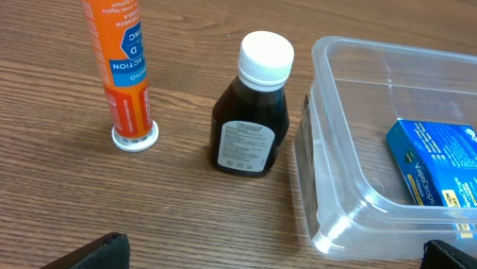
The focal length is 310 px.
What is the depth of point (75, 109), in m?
0.25
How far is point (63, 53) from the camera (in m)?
0.28
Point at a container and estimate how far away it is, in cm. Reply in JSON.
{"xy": [383, 83], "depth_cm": 25.9}
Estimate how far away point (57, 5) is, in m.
0.32
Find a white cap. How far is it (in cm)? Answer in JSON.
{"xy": [266, 58], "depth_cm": 15.9}
